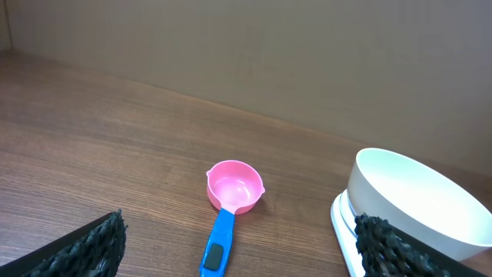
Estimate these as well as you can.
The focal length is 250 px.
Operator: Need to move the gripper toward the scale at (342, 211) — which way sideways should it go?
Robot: right
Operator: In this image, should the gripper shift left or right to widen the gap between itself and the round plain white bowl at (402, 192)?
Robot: left
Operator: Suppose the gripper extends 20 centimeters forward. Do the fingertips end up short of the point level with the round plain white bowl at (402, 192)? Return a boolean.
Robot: true
